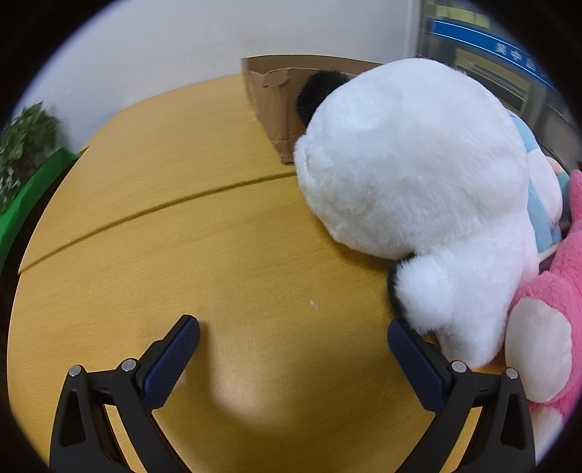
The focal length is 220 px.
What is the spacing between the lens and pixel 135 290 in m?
0.14

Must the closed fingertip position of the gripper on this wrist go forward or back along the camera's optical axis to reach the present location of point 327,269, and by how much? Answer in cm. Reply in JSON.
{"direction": "forward", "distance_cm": 2.5}

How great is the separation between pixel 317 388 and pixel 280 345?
0.111 feet

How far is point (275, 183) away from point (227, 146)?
10.8 cm

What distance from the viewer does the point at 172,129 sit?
31.2 centimetres

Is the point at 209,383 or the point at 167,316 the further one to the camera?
the point at 167,316

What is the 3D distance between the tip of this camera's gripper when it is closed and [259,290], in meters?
0.03

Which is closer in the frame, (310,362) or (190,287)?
(310,362)

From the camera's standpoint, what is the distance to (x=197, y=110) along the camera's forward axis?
14.43 inches

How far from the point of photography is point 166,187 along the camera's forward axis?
210 mm

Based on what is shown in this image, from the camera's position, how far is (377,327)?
0.13 metres

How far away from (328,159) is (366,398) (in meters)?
0.14

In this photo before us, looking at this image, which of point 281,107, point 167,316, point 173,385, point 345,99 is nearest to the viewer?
point 173,385

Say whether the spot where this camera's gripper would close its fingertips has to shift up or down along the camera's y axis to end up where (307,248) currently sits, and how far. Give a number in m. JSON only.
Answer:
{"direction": "up", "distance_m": 0.037}

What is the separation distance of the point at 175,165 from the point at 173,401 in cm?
25.1

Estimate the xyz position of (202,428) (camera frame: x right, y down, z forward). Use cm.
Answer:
(-5.1, 10.1, 9.0)

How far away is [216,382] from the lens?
108 millimetres

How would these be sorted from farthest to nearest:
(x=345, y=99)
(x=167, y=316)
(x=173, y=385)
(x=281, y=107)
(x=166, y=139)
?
(x=166, y=139) → (x=281, y=107) → (x=167, y=316) → (x=345, y=99) → (x=173, y=385)

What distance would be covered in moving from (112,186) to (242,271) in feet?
0.80

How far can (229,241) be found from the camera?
168 mm

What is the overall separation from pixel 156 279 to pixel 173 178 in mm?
130

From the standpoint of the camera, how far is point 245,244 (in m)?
0.17

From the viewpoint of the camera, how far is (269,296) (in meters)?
0.14

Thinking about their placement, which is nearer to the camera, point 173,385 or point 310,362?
point 173,385

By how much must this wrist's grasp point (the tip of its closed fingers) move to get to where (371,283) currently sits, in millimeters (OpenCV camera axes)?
(55, -12, 19)

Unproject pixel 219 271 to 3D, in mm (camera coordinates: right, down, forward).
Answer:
(-52, 14, 153)

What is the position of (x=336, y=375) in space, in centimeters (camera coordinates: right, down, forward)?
(2.5, 7.2, 11.3)
